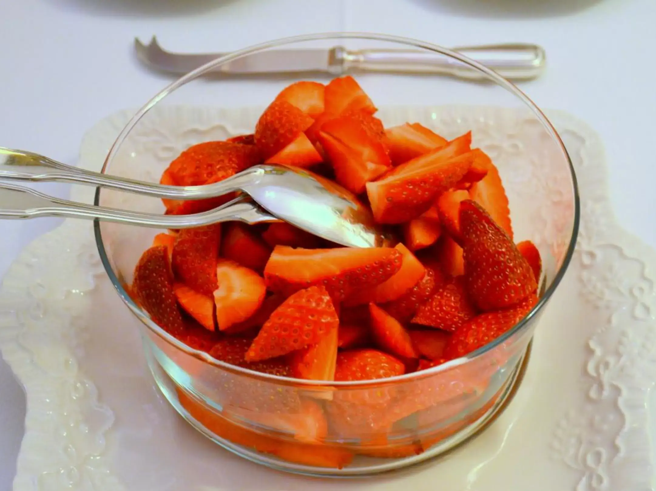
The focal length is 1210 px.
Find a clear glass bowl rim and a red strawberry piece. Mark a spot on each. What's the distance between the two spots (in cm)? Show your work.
Clear glass bowl rim: pixel (341, 385), depth ≈ 41.5 cm
Red strawberry piece: pixel (330, 268), depth ≈ 45.3 cm
Offset in the image plane ≈ 4.1 cm
Depth offset = 45.3 − 41.5 = 3.8 cm
Total distance = √(offset in the image plane² + depth offset²) = √(4.1² + 3.8²) = 5.6 cm
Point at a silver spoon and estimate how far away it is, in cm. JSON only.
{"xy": [21, 202], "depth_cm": 43.5}
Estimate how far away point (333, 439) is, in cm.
45.8
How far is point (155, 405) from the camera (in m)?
0.494
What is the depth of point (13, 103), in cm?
64.4
